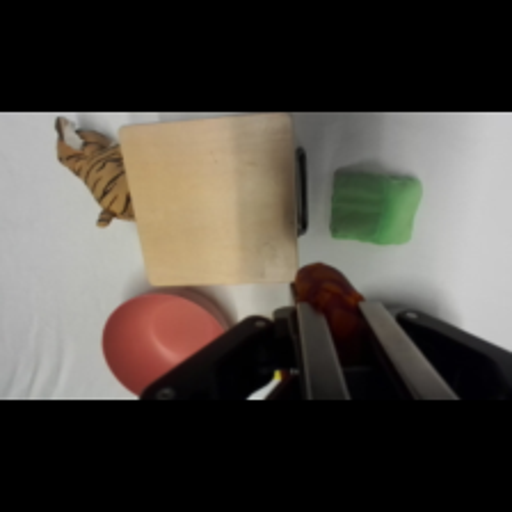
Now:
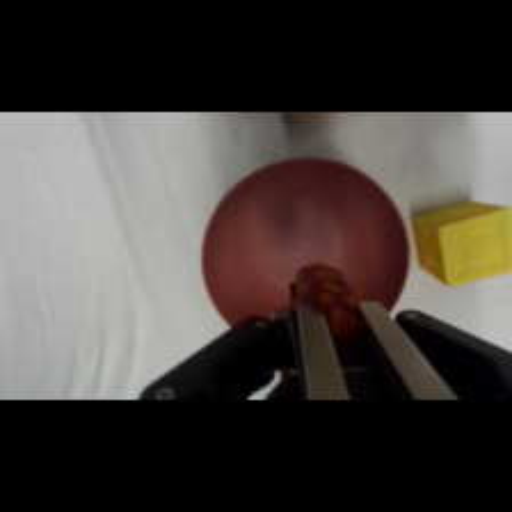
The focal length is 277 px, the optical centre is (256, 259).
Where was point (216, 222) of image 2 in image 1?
[113, 317]
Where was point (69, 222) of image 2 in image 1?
[22, 280]
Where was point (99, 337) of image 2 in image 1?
[34, 359]
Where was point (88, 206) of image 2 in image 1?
[37, 273]
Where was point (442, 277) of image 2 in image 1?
hidden
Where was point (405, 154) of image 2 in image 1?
[255, 286]
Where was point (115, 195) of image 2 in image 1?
[58, 270]
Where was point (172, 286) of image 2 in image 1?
[92, 336]
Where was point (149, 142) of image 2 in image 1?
[86, 243]
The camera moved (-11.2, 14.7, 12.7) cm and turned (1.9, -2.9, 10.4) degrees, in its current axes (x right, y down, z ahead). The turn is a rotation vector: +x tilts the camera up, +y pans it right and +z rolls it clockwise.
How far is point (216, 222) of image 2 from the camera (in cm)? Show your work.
Match in image 1: (113, 317)
Lens distortion: small
Without the rotation = (113, 317) rotated by (-1.9, 2.9, -10.4) degrees = (142, 348)
Disparity in y = 348 - 222 = 126 px
Pixels from centre = 348 - 259 = 89 px
Depth = (focal length × move down - pixels from centre × move ahead) / disparity = (277 × 14.7 - 89 × 12.7) / 126 = (4071.9 - 1130.3) / 126 = 2941.6 / 126 = 23.3 cm
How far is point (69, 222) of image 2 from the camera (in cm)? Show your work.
Match in image 1: (22, 280)
Lens distortion: small
Without the rotation = (22, 280) rotated by (-1.9, 2.9, -10.4) degrees = (52, 327)
Disparity in y = 327 - 222 = 105 px
Pixels from centre = 327 - 259 = 68 px
Depth = (focal length × move down - pixels from centre × move ahead) / disparity = (277 × 14.7 - 68 × 12.7) / 105 = (4071.9 - 863.6) / 105 = 3208.3 / 105 = 30.6 cm
